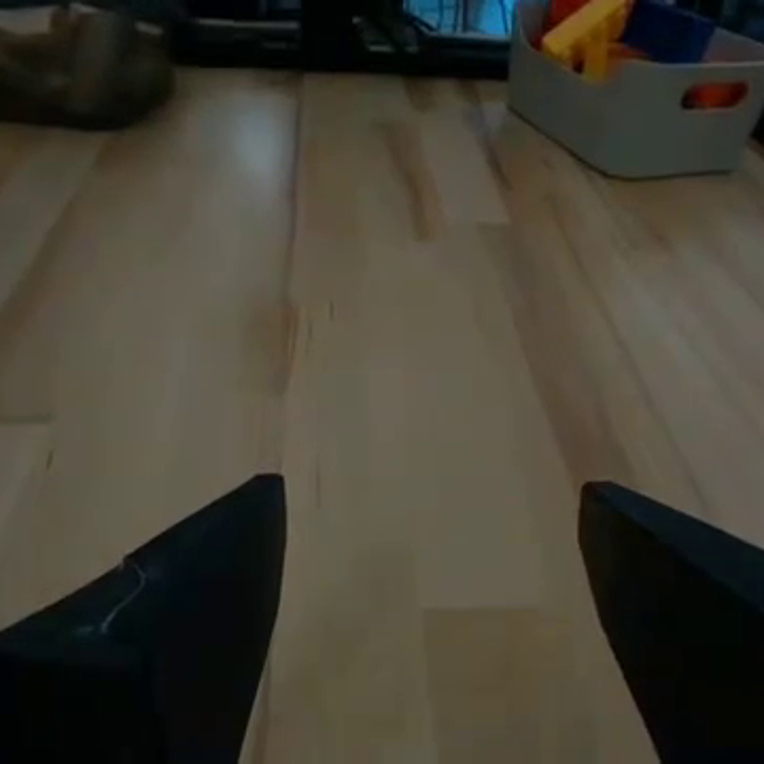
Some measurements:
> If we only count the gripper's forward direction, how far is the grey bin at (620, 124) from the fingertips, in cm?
41.4
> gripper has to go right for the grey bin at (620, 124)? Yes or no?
Yes.
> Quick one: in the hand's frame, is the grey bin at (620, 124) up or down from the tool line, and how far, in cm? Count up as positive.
5.8
